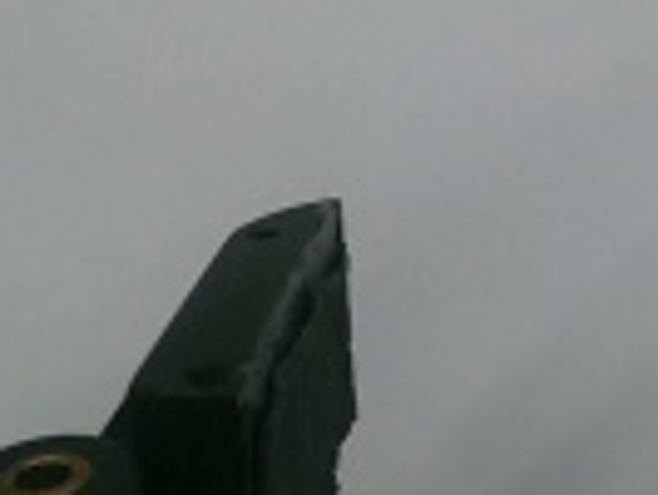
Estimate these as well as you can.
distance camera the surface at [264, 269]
9.4 cm
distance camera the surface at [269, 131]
22.2 cm
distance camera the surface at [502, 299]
20.0 cm
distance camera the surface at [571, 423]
18.6 cm
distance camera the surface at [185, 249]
20.7 cm
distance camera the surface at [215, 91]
22.7 cm
